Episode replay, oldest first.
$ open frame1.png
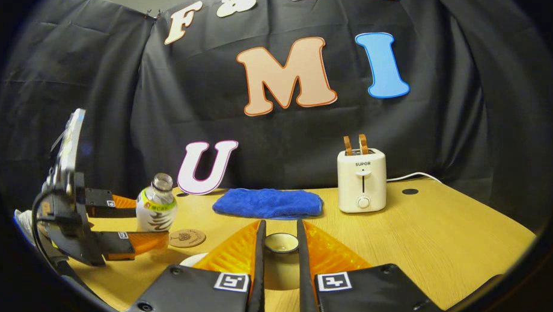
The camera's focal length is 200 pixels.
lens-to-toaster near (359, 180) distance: 440 millimeters
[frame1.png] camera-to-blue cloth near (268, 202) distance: 574 millimeters
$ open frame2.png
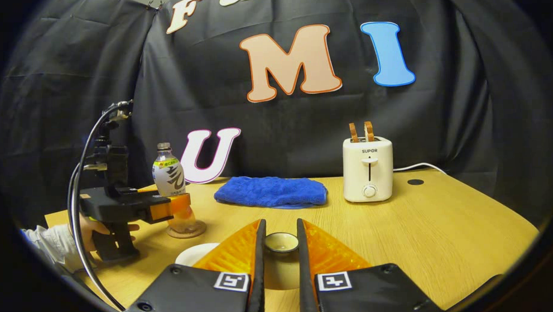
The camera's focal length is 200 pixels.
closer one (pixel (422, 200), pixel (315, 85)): pixel (422, 200)
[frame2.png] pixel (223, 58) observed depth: 769 millimeters
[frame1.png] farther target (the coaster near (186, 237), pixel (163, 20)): pixel (163, 20)
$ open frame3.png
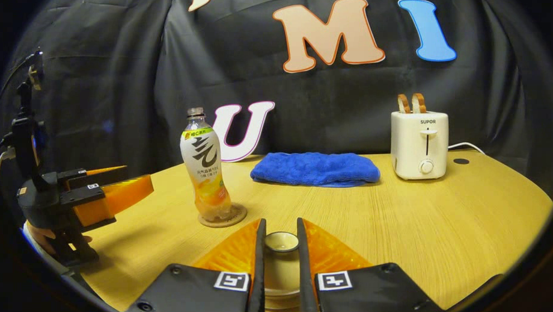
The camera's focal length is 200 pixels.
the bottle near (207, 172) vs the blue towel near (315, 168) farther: the blue towel
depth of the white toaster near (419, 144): 336 millimeters
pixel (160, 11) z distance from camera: 779 millimeters
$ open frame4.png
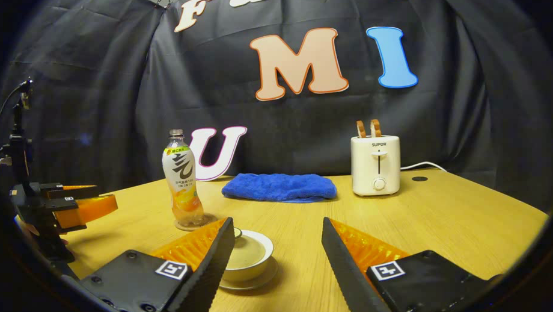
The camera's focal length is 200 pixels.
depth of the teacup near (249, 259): 176 millimeters
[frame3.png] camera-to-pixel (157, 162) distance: 1021 millimeters
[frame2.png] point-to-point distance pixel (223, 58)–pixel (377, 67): 673 millimeters
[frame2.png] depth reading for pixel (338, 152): 718 millimeters
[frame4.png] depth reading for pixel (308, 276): 200 millimeters
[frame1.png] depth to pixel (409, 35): 511 millimeters
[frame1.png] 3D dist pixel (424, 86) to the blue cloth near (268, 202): 743 millimeters
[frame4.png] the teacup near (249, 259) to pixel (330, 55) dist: 796 millimeters
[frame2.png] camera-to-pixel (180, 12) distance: 831 millimeters
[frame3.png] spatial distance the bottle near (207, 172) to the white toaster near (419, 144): 421 millimeters
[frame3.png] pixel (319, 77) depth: 644 millimeters
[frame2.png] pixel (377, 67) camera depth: 579 millimeters
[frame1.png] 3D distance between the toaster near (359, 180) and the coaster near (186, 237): 455 millimeters
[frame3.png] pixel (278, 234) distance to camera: 154 millimeters
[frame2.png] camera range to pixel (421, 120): 552 millimeters
